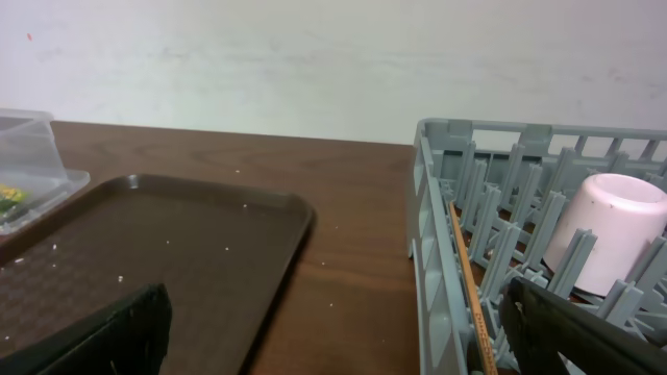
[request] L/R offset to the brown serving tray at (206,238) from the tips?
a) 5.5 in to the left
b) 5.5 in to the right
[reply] a)
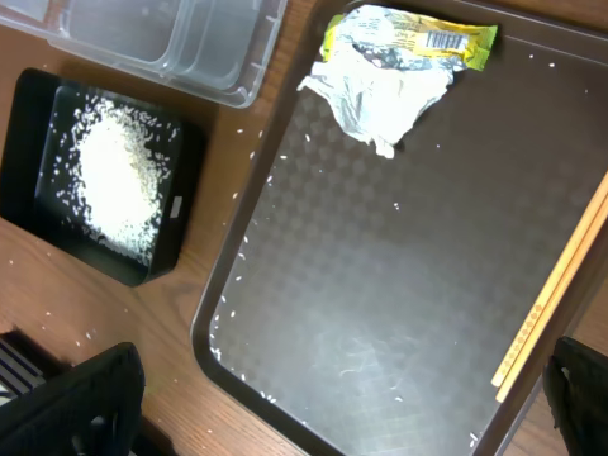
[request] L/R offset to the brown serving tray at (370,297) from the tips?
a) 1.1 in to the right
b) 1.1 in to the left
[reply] a)
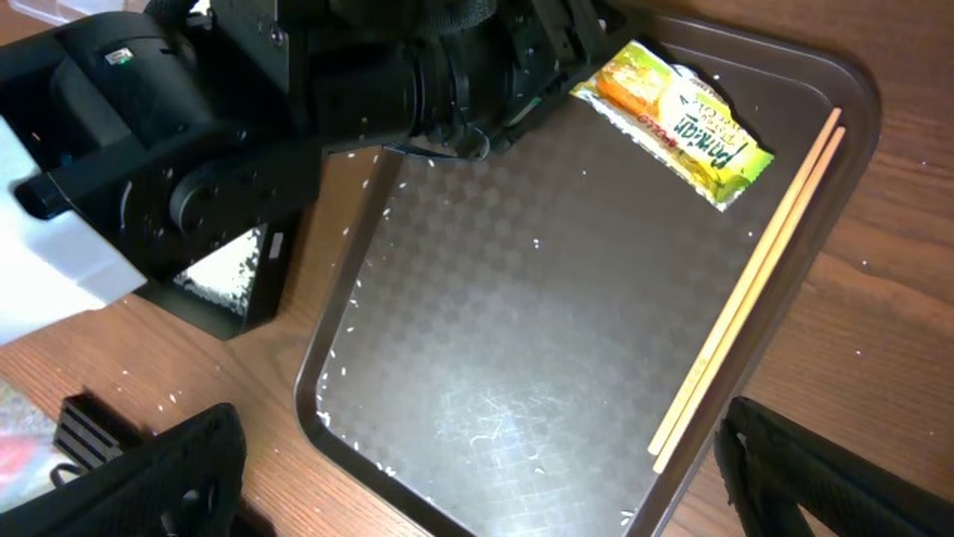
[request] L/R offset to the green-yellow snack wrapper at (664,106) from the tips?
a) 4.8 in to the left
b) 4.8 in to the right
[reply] b)
